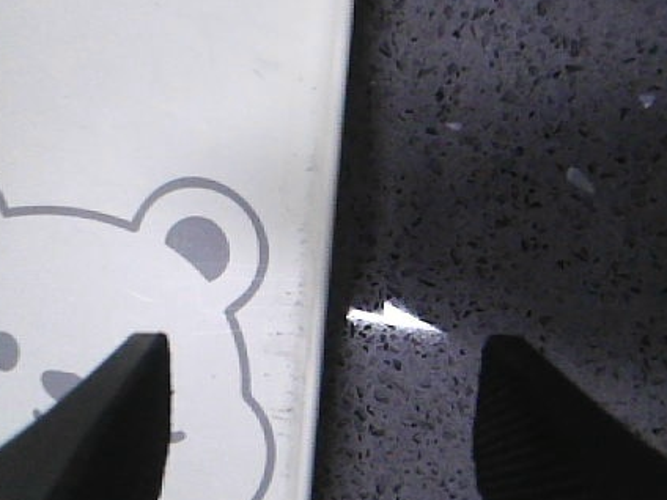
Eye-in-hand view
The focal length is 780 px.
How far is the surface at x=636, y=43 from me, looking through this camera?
The depth is 17 centimetres.
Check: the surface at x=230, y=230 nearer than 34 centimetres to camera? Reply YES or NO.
YES
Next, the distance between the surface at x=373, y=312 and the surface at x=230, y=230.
My estimate is 4 centimetres.
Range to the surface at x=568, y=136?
Roughly 17 centimetres.
